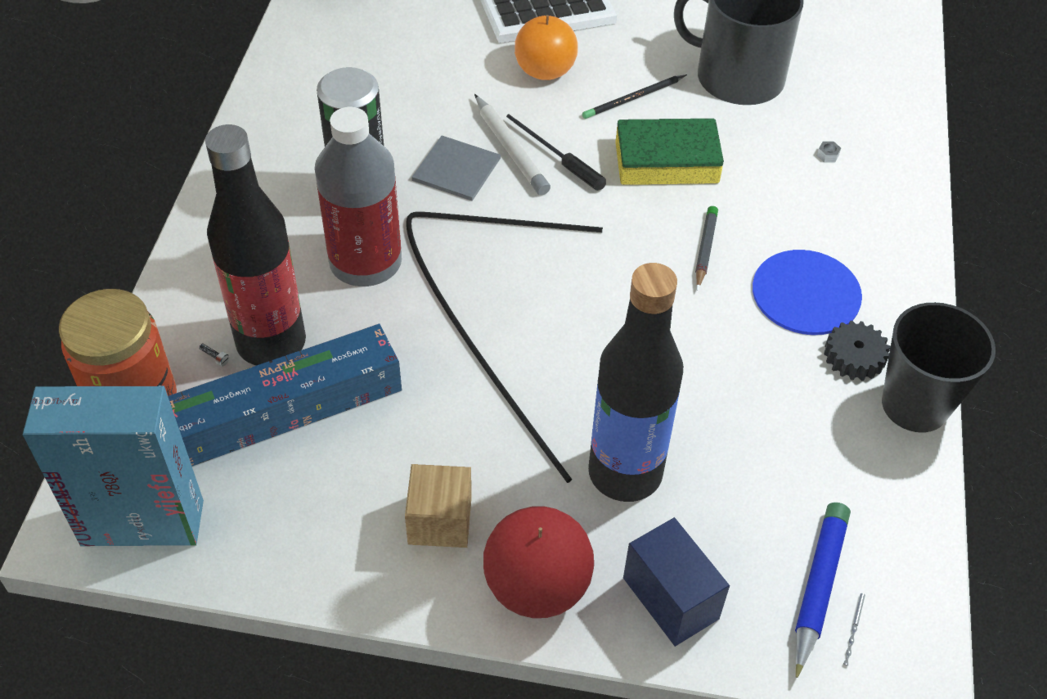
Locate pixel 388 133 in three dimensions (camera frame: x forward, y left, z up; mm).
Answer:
(1257, 132, 213)

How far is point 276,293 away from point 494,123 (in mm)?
338

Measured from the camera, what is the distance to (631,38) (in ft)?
4.44

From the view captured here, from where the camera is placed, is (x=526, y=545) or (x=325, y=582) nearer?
(x=526, y=545)

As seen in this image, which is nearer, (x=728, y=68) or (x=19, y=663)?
(x=728, y=68)

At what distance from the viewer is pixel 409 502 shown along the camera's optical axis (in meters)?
0.95

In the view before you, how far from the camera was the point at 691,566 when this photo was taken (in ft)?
2.98

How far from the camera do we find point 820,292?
1136 mm

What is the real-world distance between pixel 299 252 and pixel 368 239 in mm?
100

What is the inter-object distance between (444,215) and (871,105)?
1.499 feet

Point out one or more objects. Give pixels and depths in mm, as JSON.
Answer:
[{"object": "tile", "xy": [456, 168], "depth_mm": 1222}, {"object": "marker", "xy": [820, 581], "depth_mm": 945}]

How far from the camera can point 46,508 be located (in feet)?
3.25

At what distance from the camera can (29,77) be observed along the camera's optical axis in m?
2.40

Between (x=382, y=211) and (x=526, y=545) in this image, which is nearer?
(x=526, y=545)

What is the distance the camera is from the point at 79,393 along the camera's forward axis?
2.861 ft

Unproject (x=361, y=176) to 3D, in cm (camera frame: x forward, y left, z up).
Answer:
(104.0, 13.2, 14.1)

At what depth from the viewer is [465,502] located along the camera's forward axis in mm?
949

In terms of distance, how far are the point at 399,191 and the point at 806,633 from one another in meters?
0.56
